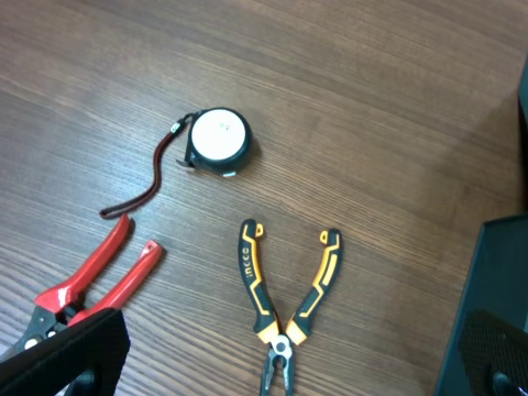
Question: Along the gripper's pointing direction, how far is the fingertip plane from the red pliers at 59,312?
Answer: About 5.4 in.

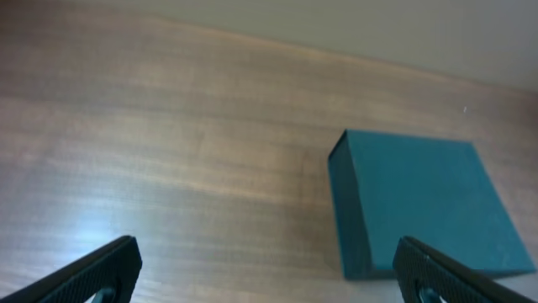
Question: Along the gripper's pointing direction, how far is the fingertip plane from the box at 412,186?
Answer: About 8.6 in.

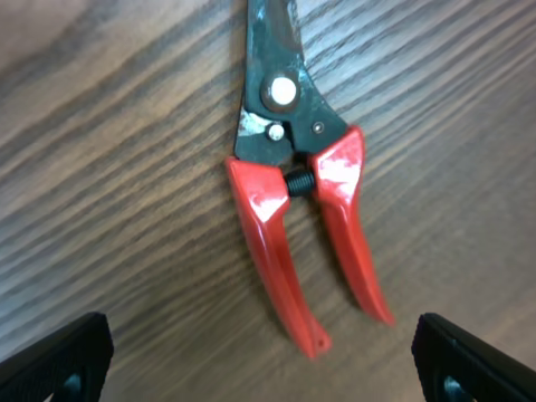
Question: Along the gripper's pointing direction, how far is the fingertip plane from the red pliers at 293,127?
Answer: About 2.2 in.

